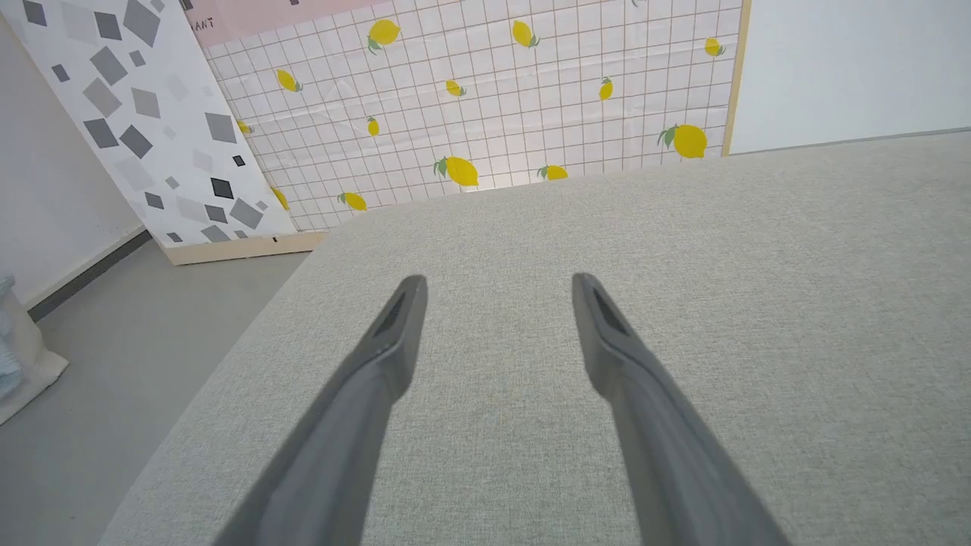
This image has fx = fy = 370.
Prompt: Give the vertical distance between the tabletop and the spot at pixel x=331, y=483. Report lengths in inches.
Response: 6.4 inches.

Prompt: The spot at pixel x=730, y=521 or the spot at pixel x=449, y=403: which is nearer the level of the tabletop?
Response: The spot at pixel x=449, y=403.

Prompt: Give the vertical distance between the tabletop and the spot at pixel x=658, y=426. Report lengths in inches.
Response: 5.9 inches.

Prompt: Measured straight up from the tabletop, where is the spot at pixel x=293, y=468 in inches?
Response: 6.5 inches.

